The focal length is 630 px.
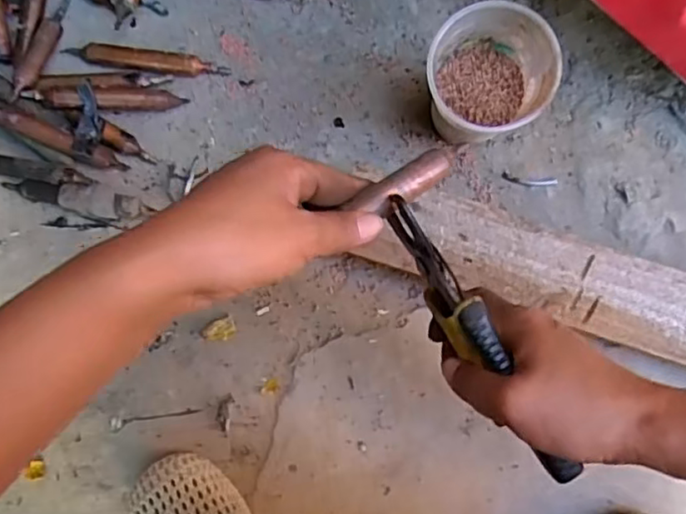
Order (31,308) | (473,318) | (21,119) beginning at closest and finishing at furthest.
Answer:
(31,308) → (473,318) → (21,119)

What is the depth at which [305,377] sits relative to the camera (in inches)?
21.82

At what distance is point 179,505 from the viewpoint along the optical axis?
504 mm

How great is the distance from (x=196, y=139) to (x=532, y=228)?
0.985 feet

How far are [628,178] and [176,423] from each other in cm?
44.8

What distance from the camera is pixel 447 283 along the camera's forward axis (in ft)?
1.136

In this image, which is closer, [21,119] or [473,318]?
[473,318]

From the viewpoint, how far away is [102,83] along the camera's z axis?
54.3 centimetres

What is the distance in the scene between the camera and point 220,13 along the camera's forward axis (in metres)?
0.572

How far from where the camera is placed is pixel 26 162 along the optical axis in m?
0.541

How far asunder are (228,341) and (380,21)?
12.53 inches

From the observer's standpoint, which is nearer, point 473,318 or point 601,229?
point 473,318

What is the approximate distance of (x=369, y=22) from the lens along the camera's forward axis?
1.883 feet

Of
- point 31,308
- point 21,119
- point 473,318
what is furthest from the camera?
point 21,119

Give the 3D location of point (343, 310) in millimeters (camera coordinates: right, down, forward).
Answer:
(0, 47, 558)

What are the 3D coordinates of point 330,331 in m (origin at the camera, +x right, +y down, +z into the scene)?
(-0.011, 0.065, 0.557)

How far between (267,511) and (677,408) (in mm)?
362

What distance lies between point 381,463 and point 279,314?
0.155m

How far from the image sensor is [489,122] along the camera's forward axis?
484 mm

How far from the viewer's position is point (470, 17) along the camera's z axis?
444 millimetres

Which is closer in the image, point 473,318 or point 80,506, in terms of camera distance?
point 473,318

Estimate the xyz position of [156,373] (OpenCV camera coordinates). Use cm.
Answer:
(-16.6, 10.3, 55.6)

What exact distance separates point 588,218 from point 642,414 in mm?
283
